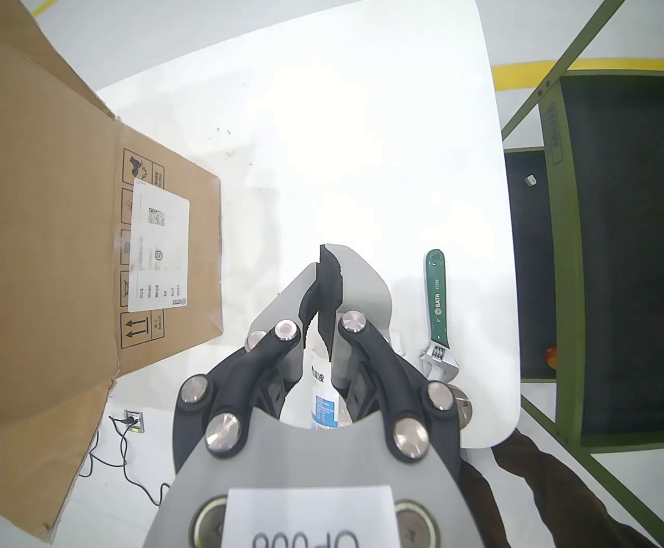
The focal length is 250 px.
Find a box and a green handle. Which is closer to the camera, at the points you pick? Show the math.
Box: at (72, 164), depth ≈ 17.3 cm
Green handle: at (434, 269), depth ≈ 28.8 cm
Compare the depths: 17.3 < 28.8
Closer to the camera: box
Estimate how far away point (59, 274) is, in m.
0.165
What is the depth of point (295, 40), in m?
0.353
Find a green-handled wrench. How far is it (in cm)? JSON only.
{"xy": [437, 358], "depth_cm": 28.8}
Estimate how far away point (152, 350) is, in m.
0.253
